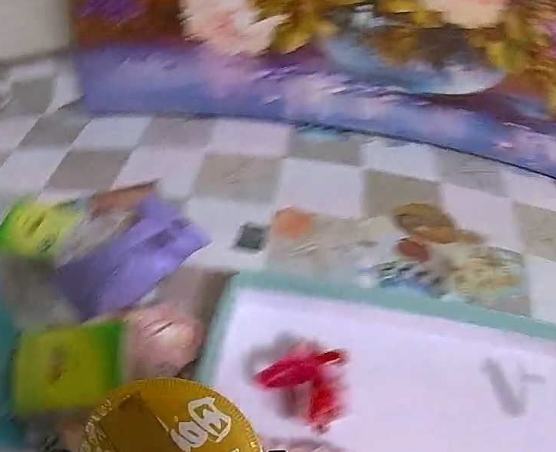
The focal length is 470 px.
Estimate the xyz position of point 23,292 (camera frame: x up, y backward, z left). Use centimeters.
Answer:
(-4.3, -29.8, 18.1)

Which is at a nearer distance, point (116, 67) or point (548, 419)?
point (548, 419)

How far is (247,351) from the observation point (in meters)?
0.268

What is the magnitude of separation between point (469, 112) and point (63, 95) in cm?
42.2

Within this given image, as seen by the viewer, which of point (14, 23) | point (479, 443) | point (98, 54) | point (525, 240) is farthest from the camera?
point (14, 23)

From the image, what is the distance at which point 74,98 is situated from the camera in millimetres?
482

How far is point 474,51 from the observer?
1.228ft

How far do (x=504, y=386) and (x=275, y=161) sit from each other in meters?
0.247

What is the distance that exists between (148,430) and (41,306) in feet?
0.753

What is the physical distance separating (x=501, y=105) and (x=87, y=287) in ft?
1.257

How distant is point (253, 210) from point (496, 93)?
0.254 metres

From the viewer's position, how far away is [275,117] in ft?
1.426

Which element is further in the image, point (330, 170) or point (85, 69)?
point (85, 69)

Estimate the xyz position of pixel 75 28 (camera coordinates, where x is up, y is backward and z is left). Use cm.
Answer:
(20.6, -40.6, 18.3)

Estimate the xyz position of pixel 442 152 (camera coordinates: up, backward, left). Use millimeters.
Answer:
(74, -420, -156)

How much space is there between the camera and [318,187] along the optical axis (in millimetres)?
374

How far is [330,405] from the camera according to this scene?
0.730 feet

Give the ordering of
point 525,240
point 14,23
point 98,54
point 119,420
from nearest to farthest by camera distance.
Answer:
point 119,420 → point 525,240 → point 98,54 → point 14,23

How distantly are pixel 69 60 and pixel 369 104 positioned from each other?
32.2cm

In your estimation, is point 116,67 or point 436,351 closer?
point 436,351

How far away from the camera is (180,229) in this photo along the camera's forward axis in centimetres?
30.3

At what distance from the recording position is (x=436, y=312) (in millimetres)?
272

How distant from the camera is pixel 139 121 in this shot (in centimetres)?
44.1
